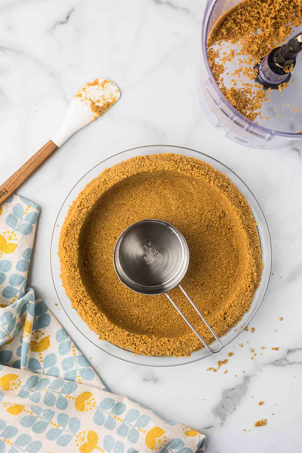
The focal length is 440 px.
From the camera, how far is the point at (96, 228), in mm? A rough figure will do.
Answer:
Depth: 495 mm.
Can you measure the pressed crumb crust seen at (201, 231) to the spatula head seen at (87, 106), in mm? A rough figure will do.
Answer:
About 197 mm.
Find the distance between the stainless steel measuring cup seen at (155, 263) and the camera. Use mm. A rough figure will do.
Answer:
Maybe 483 mm.
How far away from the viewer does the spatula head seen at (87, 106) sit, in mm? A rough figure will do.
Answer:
The spatula head seen at (87, 106) sits about 516 mm away.
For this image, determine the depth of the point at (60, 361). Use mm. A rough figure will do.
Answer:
517 mm or so.
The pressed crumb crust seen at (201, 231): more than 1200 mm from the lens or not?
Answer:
no
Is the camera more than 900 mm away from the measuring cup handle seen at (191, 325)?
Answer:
no
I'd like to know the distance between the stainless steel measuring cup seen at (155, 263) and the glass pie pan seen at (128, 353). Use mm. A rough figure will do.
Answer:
Just about 108 mm.
